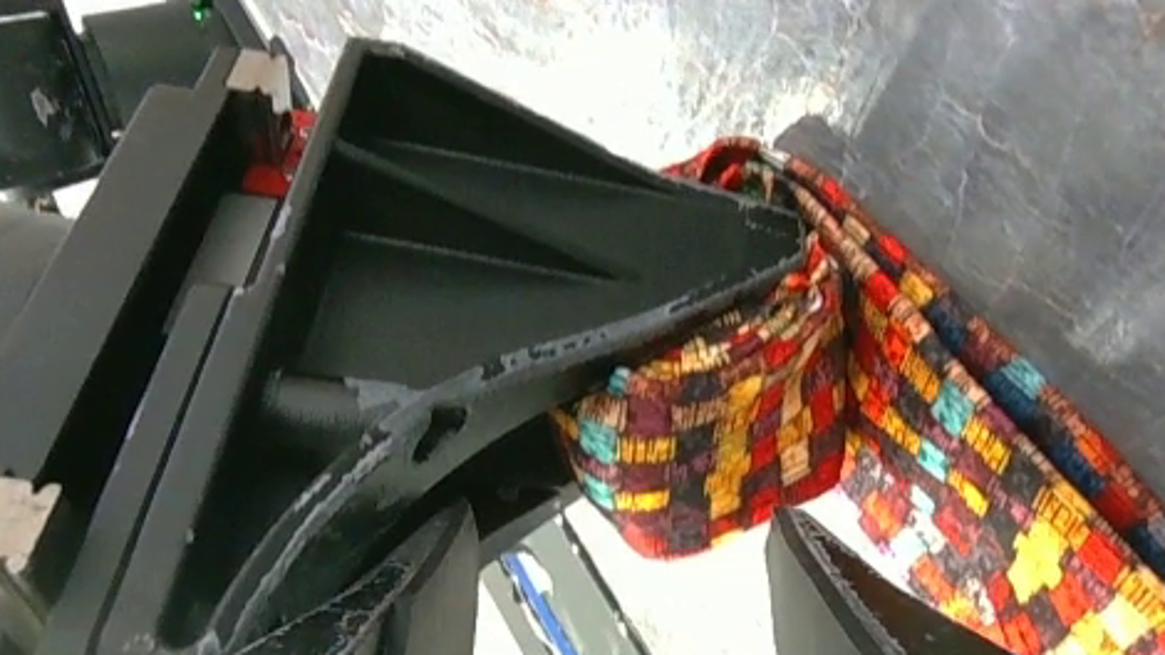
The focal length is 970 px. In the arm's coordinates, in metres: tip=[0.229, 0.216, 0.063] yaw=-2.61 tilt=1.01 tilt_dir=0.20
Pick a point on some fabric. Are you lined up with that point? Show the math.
Fabric: at (853, 380)
Spot straight below the gripper: (710, 493)
Error right in the image: about 0.000 m
Error up in the image: about 0.009 m
Image right, in the arm's axes = (cos(yaw), sin(yaw)) = (cos(-2.61), sin(-2.61)) = (-0.862, -0.507)
Image up, in the arm's axes = (-sin(yaw), cos(yaw)) = (0.507, -0.862)
Move = error right * image right + error up * image up = 0.000 * (-0.862, -0.507) + 0.009 * (0.507, -0.862) = (0.005, -0.008) m
Target = tip + move = (0.229, 0.216) + (0.005, -0.008) = (0.234, 0.208) m
Distance to move = sqrt(0.005^2 + (-0.008)^2) = 0.009 m
Lined up (within 0.02 m)? 0.009 < 0.02, so yes
